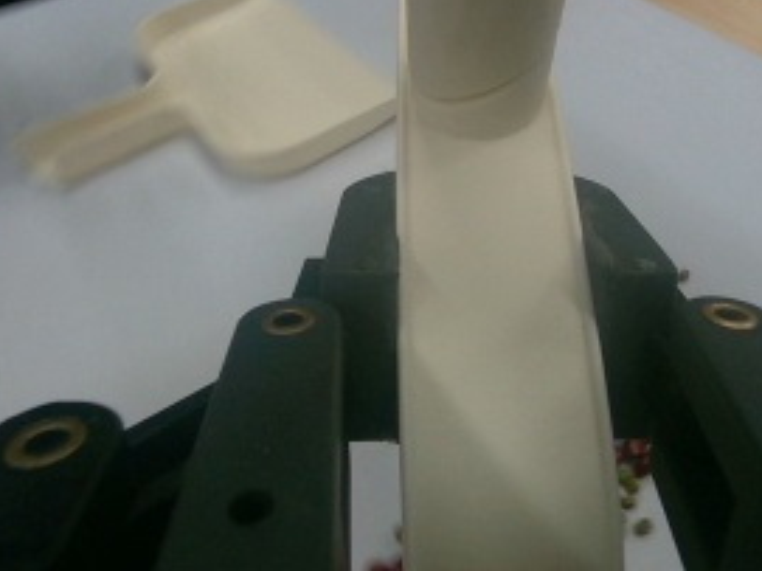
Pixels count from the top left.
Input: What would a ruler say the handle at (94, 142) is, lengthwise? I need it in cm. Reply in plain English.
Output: 7.5 centimetres.
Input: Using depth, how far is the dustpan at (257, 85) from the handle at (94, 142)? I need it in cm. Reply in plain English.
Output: Best guess: 9.3 centimetres.
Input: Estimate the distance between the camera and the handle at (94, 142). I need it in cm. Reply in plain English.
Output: The depth is 30.4 centimetres.
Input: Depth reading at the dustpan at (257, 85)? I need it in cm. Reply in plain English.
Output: 35.3 centimetres from the camera.
